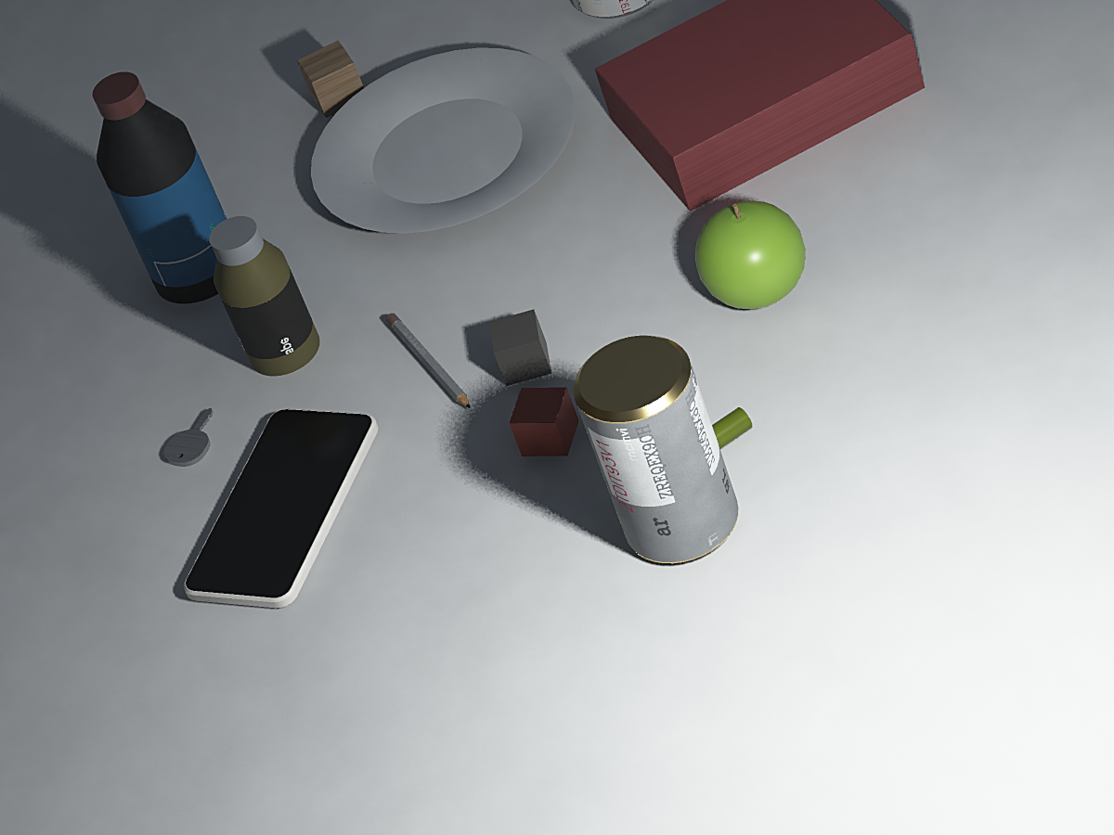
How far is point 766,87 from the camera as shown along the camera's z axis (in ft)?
7.155

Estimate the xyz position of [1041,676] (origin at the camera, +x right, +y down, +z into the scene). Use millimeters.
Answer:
(253, 136, 1852)

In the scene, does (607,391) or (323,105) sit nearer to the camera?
(607,391)

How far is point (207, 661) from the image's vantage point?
6.634 feet

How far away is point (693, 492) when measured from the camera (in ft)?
6.367

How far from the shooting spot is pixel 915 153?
2170 millimetres

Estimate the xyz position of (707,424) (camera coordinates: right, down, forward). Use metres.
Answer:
(0.083, 0.004, 1.937)

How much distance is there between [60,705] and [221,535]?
5.49 inches

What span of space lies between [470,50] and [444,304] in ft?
0.753

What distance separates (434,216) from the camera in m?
2.230

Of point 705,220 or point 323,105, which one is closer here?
point 705,220

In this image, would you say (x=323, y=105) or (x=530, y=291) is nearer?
(x=530, y=291)

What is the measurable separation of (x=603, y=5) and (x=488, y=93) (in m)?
0.098

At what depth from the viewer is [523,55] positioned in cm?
231.9

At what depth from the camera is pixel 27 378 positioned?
2244 millimetres

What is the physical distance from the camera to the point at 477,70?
2.326m

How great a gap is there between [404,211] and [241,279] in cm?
15.5
